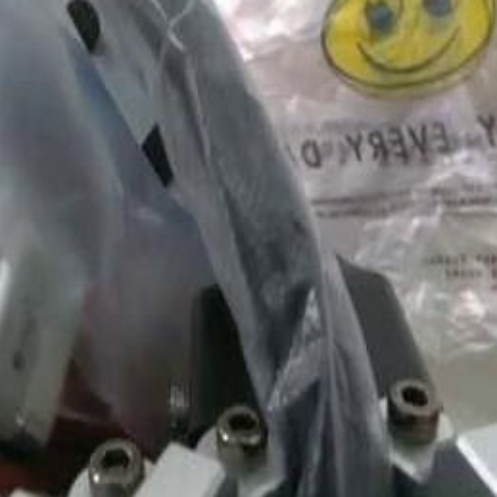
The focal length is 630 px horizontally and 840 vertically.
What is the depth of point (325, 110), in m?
0.417
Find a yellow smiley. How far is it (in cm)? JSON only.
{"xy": [411, 23], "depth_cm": 38.6}
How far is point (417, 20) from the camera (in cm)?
38.4
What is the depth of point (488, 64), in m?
0.359
